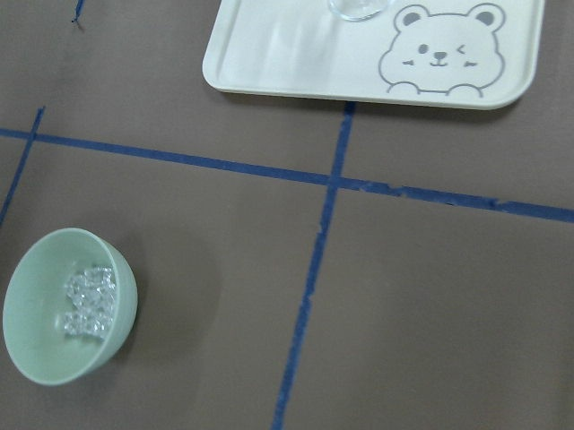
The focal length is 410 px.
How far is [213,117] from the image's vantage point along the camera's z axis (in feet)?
1.412

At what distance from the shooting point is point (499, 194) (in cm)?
32.1

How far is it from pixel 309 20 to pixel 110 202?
28.4 cm

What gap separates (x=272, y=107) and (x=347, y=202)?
0.127 meters

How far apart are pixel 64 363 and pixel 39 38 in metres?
0.435

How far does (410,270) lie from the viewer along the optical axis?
330mm

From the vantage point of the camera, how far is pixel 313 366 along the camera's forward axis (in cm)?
33.7

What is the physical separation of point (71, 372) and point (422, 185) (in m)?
0.353

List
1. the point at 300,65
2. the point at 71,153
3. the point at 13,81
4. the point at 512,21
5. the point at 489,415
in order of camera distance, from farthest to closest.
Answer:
the point at 13,81
the point at 71,153
the point at 300,65
the point at 512,21
the point at 489,415

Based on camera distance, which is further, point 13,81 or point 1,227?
point 13,81

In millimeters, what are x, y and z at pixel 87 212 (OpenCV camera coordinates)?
(-221, -1, 457)

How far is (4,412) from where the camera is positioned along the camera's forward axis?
430 mm

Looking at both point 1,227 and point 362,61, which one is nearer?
point 362,61

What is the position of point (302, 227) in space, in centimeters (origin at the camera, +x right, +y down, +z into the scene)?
(1.3, 1.2, 36.9)

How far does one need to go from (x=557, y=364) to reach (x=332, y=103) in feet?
0.895

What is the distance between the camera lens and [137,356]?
1.287 ft

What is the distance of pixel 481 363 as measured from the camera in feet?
0.979

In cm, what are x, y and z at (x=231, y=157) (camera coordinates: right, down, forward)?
(-5.6, -5.6, 41.1)

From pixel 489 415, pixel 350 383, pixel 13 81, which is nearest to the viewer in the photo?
pixel 489 415

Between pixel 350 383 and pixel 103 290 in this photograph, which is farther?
pixel 103 290

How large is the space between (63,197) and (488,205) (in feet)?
1.446

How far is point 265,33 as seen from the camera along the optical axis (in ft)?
1.415

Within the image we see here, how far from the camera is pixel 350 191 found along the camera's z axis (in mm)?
362
